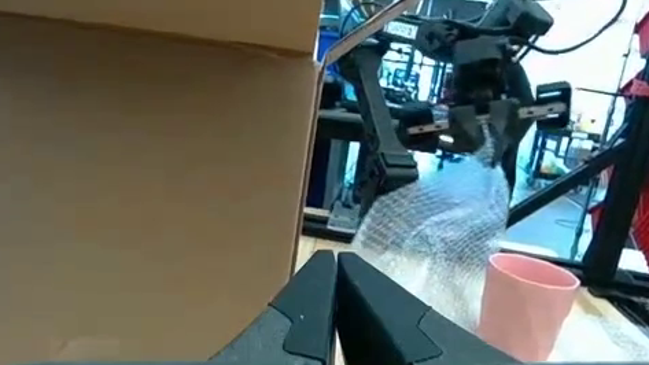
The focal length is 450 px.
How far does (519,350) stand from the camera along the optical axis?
1.557 ft

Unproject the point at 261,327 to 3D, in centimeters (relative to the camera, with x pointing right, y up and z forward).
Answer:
(-1.0, -2.2, 6.6)

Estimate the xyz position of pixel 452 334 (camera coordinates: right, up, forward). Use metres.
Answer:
(0.019, -0.022, 0.066)

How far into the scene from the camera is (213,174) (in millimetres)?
256

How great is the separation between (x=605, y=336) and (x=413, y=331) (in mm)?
644

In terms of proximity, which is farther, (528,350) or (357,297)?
(528,350)

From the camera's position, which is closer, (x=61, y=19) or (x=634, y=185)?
(x=61, y=19)

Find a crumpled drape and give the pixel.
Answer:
[439, 220]

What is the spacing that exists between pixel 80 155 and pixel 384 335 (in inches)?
9.50

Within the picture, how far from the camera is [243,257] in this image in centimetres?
26.7

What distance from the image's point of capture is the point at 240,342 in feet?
0.203

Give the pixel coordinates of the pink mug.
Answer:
[528, 303]

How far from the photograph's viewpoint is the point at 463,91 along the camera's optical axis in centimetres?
54.7

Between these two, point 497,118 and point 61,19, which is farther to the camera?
point 497,118

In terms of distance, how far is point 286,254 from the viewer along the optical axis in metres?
0.268

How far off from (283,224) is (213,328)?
0.269ft

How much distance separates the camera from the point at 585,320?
0.625 m

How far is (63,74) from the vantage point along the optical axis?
240 millimetres

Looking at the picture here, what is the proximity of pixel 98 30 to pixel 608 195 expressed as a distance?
74.5cm
